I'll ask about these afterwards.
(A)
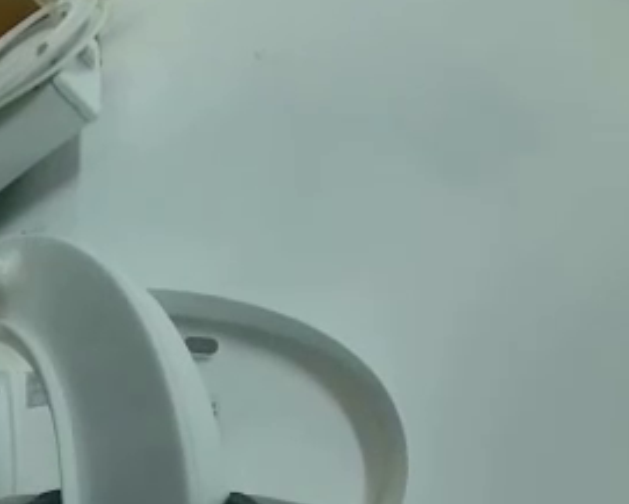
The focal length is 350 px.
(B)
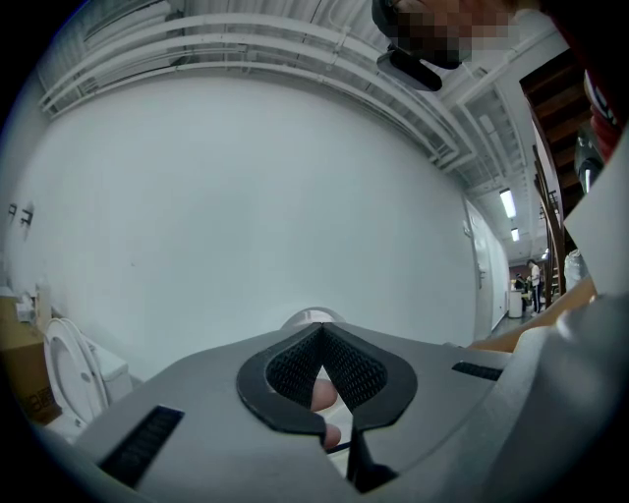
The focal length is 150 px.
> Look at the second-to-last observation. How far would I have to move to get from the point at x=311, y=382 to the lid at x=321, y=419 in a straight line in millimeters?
39
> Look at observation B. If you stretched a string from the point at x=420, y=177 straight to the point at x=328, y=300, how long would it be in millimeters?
1261
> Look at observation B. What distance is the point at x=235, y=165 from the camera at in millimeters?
540
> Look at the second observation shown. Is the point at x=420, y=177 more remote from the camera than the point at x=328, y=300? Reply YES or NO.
YES
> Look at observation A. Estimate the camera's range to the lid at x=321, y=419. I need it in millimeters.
346
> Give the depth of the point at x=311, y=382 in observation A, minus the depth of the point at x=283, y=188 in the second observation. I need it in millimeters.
-230
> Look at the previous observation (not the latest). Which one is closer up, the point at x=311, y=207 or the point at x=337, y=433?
point at x=337, y=433
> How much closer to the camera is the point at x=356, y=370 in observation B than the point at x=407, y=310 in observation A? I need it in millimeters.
369
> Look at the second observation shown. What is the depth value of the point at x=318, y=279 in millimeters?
567
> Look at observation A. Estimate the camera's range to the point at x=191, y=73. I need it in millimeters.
754
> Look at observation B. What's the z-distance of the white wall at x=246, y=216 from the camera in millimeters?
519
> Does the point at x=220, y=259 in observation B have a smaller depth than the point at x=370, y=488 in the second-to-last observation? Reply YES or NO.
NO
